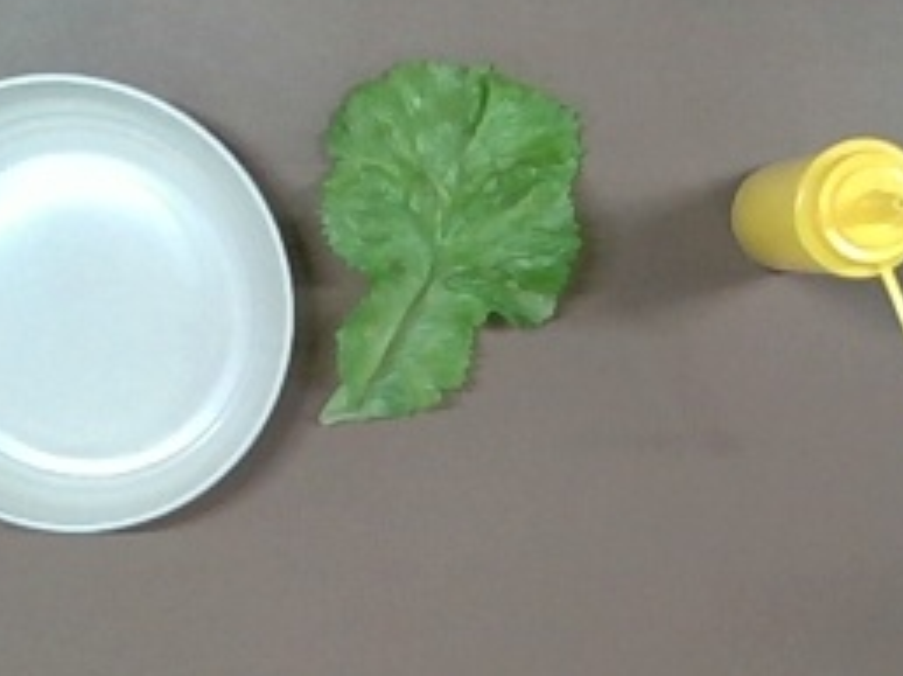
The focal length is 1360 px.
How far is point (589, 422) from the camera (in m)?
0.623
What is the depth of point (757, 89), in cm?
59.7
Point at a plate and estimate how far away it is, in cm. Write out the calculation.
Position in the image: (68, 306)
Edge pixels: (64, 75), (64, 530)
Span in pixels = 530 - 75 = 455 px
Real span: about 19.9 cm
Distance = focal length * real span / span in pixels = 1360 * 19.9 / 455 = 59.5 cm
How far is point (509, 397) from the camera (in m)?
0.622
